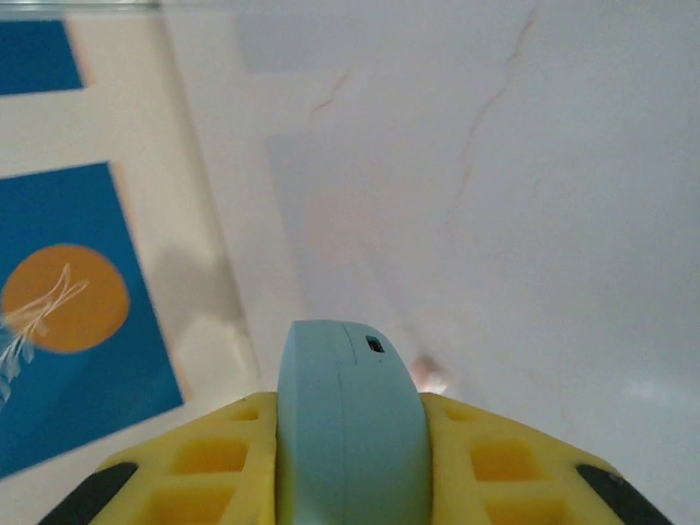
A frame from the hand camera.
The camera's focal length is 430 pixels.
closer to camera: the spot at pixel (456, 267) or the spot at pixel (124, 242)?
Pretty sure it's the spot at pixel (456, 267).
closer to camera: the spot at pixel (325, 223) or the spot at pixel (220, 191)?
Pretty sure it's the spot at pixel (325, 223).
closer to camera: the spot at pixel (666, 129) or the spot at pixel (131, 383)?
Pretty sure it's the spot at pixel (666, 129).
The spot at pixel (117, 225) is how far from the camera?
That's 667 millimetres.
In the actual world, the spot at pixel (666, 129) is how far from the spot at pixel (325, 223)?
Somewhere around 246 millimetres.
